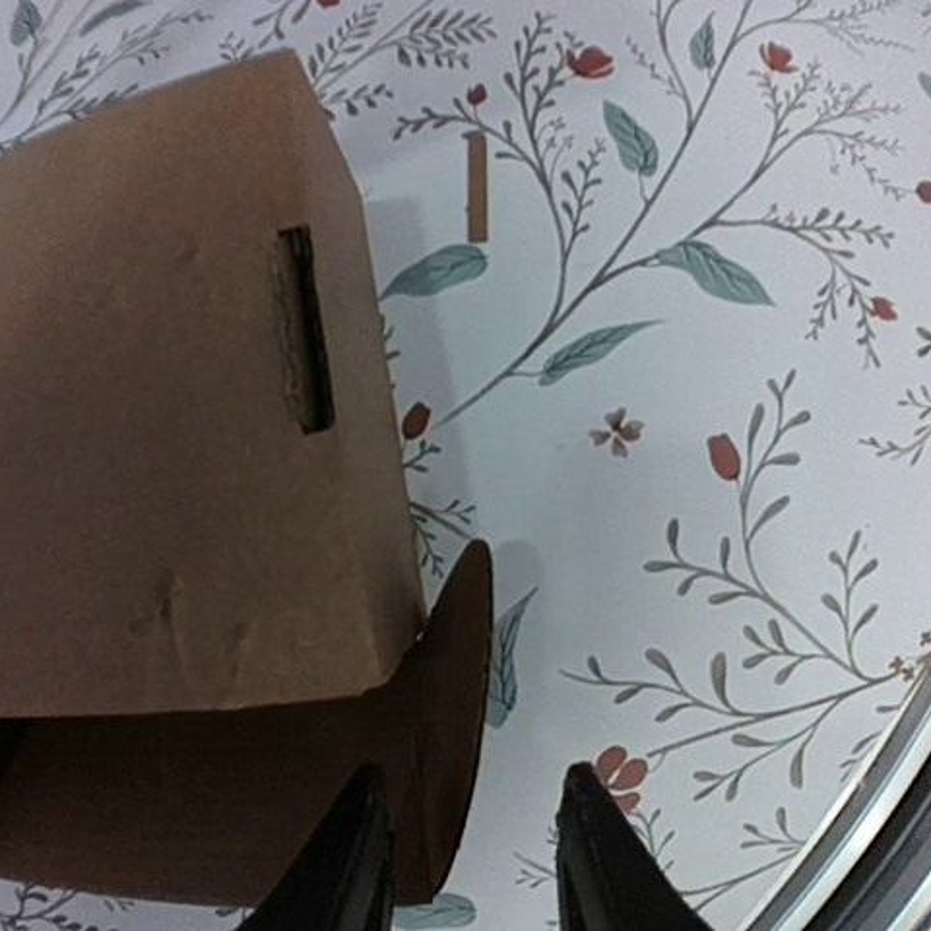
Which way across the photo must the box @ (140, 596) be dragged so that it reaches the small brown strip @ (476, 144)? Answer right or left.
right
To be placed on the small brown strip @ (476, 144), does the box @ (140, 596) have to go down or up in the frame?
up
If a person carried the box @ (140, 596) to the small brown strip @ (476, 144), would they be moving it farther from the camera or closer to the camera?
farther
